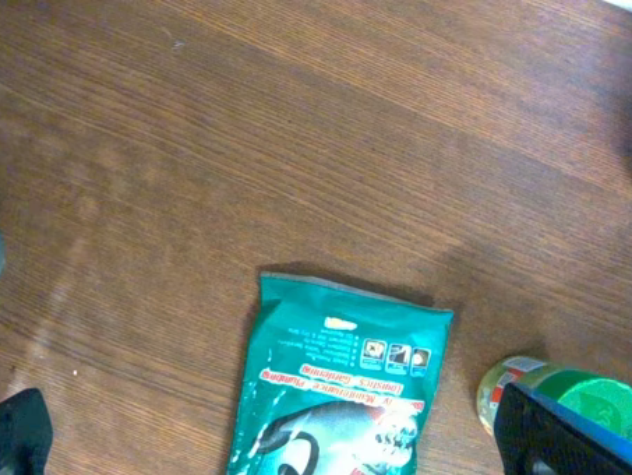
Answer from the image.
Is the green packet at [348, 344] to the gripper's left or to its right?
right
lateral offset of the green-lidded jar from the gripper fingers? In cm, please. Positive means right.
+18.5
How far does the hand need to go straight ahead to be even with the green-lidded jar? In cm, please.
12.3
What's the forward offset of the green packet from the fingertips along the tool axis? In cm, please.
18.1
